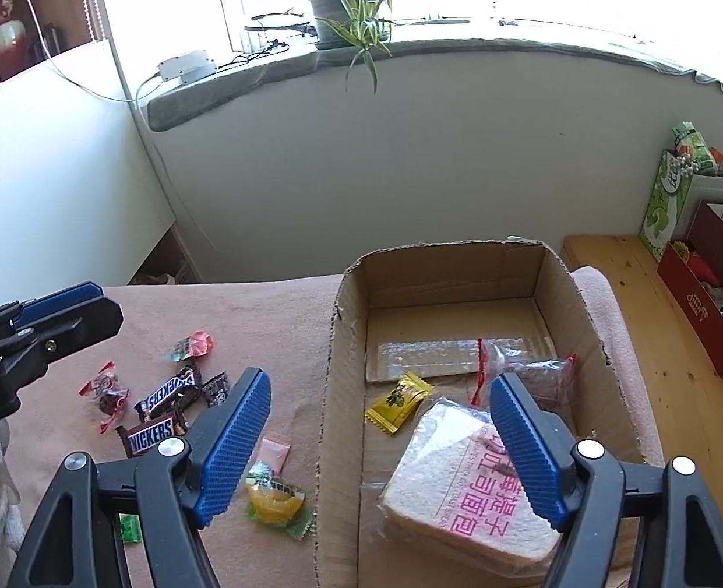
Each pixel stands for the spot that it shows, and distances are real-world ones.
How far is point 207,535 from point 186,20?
4.114ft

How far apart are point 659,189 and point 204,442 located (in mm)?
898

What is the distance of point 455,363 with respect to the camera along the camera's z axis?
0.268 m

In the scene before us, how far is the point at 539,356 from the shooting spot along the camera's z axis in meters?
0.256

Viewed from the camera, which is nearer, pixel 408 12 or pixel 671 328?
pixel 671 328

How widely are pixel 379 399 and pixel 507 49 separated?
0.600 meters

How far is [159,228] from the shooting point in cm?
79.4

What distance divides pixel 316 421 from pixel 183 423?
0.115 metres

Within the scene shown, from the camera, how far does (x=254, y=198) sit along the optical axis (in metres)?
0.759

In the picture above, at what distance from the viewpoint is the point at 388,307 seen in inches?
12.73

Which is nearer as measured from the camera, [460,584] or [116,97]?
[460,584]

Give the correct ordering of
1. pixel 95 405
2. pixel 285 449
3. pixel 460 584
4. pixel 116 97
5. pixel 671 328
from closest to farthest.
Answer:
pixel 460 584, pixel 285 449, pixel 95 405, pixel 671 328, pixel 116 97

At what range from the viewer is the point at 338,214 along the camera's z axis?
2.516 ft

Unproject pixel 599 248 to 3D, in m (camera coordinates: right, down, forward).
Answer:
(0.544, -0.100, 0.687)

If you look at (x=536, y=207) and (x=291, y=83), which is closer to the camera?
(x=291, y=83)

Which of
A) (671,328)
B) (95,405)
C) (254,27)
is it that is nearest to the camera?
(95,405)

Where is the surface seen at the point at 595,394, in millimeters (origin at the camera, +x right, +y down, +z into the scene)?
(151, 67, 191)

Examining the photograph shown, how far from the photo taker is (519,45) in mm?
471

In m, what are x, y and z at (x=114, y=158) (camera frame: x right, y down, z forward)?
(-0.548, -0.289, 0.612)

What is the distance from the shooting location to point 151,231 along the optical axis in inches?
30.00

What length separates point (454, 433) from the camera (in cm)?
19.5

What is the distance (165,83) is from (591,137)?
943 mm

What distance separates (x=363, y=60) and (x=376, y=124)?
127 mm
